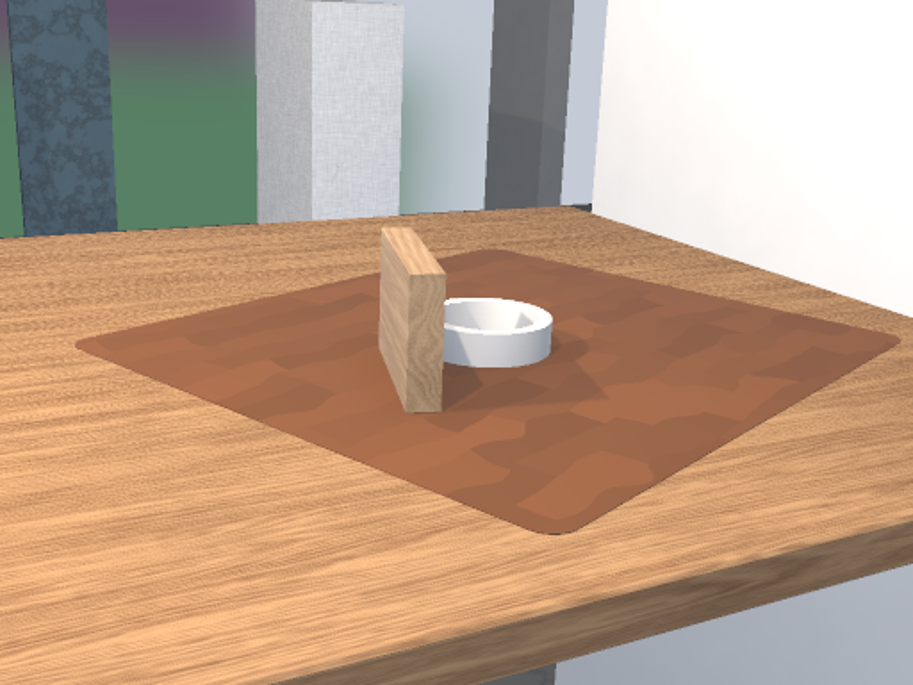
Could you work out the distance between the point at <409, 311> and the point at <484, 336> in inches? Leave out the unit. 4.5
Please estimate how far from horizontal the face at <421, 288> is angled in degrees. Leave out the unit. 90
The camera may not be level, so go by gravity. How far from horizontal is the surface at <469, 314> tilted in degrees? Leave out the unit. 90
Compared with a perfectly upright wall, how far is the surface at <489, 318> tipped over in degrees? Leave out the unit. 0
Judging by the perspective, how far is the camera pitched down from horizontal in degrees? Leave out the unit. 17
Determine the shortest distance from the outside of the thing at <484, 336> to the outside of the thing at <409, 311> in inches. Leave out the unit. 0.3
